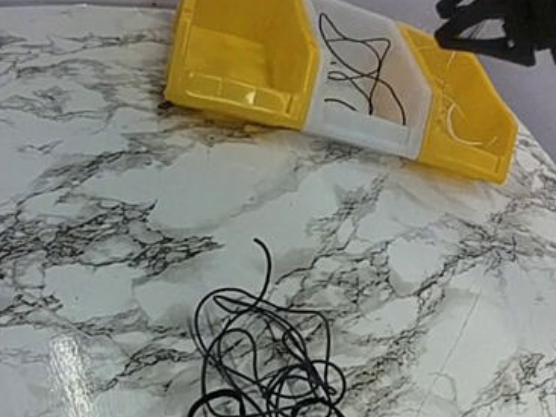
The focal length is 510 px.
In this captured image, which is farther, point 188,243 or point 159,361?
point 188,243

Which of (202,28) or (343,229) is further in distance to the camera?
(202,28)

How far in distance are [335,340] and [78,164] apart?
22.4 centimetres

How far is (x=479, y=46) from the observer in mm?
359

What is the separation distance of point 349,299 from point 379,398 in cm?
7.8

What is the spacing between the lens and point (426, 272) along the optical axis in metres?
0.42

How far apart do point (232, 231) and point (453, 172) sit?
0.27 meters

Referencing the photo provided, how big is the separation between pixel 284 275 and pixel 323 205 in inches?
3.40

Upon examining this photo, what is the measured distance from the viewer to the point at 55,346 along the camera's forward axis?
0.27 m

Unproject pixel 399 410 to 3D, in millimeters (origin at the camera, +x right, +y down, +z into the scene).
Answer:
(83, 137, 325)

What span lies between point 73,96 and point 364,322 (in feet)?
0.97

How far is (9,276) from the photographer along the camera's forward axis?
282 mm

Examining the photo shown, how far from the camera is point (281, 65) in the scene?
1.598 ft

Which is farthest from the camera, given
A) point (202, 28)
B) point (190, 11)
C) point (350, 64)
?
point (350, 64)

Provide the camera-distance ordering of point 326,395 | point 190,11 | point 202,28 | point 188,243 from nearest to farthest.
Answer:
1. point 326,395
2. point 188,243
3. point 190,11
4. point 202,28

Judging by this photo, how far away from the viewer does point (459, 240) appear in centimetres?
46.6

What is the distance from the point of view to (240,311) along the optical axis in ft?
1.09

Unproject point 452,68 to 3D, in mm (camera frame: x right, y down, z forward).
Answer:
(210, -168, 577)

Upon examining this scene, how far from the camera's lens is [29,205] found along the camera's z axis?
0.32 meters

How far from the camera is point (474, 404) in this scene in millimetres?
350

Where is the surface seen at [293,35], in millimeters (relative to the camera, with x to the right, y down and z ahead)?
(15, -165, 470)

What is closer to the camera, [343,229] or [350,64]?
[343,229]

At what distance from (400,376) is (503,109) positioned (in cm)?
32.9
